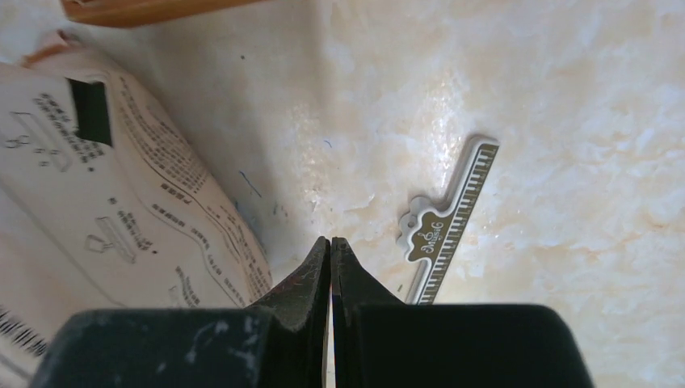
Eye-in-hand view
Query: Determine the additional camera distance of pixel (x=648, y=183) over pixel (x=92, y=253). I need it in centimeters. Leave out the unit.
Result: 9.4
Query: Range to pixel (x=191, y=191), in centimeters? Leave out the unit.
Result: 20.8
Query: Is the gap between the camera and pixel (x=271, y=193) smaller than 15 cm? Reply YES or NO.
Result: NO
